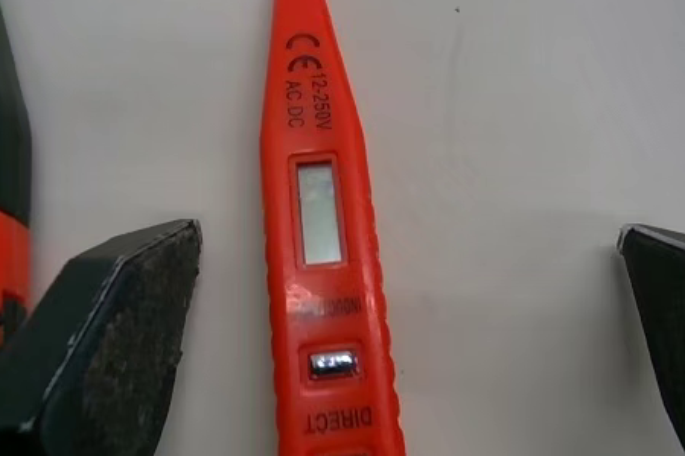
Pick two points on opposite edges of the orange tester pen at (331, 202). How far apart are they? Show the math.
Actual size ≈ 1.7 cm
Edge pixels: (263, 207), (371, 200)
Size in pixels = √((371 − 263)² + (207 − 200)²) = 108 px
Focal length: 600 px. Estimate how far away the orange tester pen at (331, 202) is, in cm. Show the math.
Distance = focal length × actual size / size in pixels = 600 × 1.7 / 108 = 9.4 cm
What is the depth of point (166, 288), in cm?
8.0
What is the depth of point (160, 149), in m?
0.106
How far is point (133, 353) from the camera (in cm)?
7.1
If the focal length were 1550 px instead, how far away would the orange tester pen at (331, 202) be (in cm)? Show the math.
Distance = focal length × actual size / size in pixels = 1550 × 1.7 / 108 = 24.4 cm
